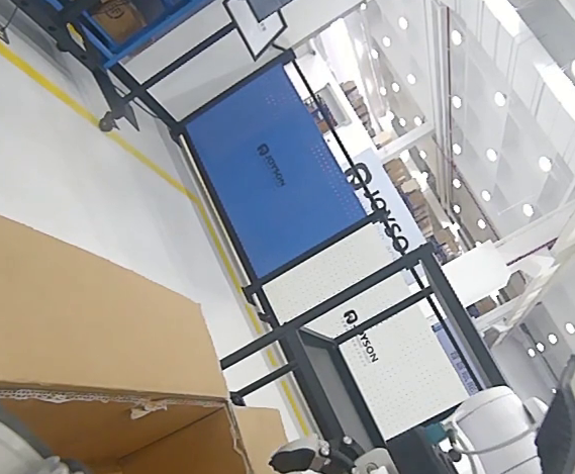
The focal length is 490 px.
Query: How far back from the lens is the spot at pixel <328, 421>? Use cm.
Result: 95.4 centimeters.
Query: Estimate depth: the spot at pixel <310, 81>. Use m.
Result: Roughly 4.181 meters.
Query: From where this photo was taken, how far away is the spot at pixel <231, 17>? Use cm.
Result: Its depth is about 312.4 centimeters.
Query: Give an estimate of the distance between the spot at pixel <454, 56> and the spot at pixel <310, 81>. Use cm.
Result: The distance is about 219.9 centimeters.
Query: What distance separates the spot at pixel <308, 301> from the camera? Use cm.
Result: The spot at pixel <308, 301> sits about 331.0 centimeters away.
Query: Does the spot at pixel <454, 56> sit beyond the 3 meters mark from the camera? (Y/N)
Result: Y.
